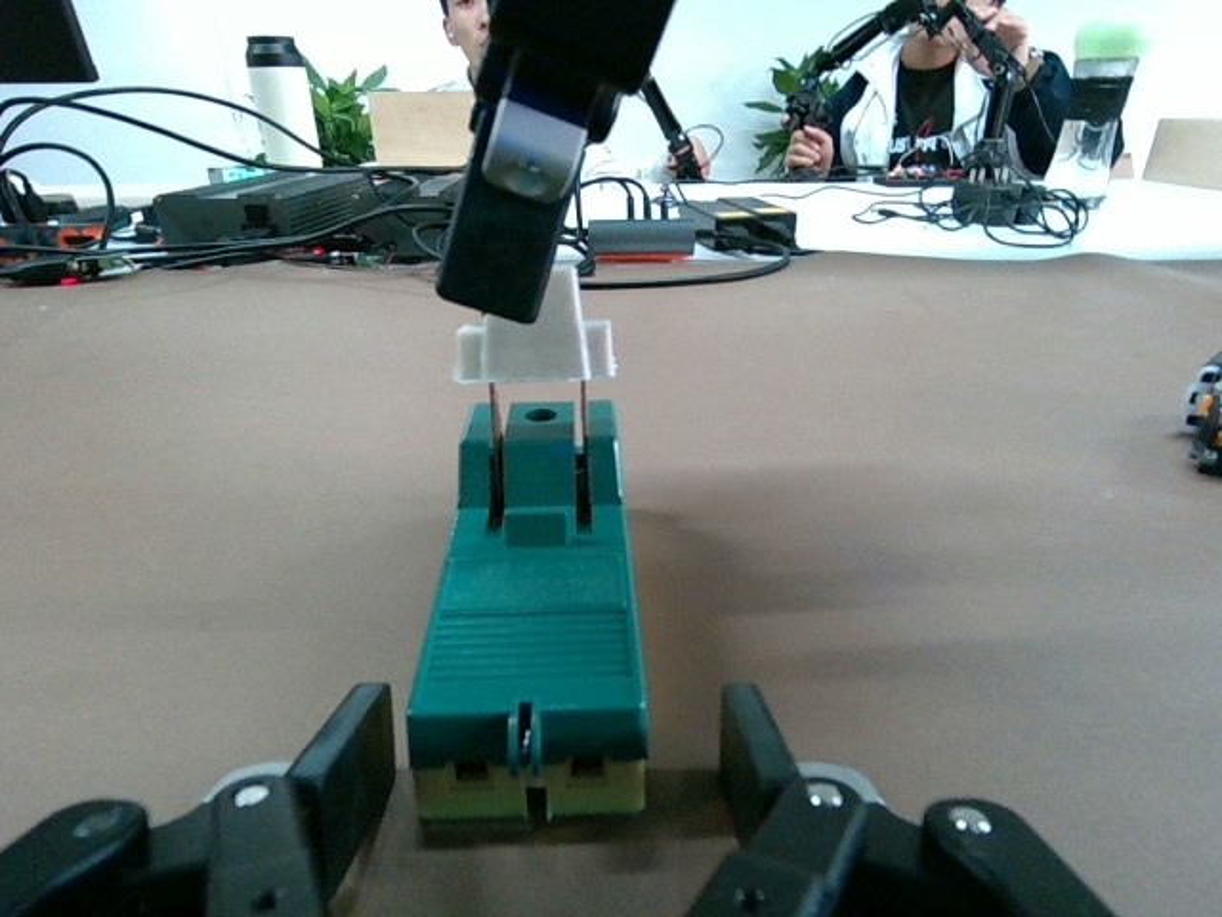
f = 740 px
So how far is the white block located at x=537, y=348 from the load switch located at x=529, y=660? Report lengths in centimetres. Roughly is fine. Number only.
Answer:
9
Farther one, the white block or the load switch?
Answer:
white block
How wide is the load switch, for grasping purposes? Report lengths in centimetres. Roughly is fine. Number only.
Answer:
4
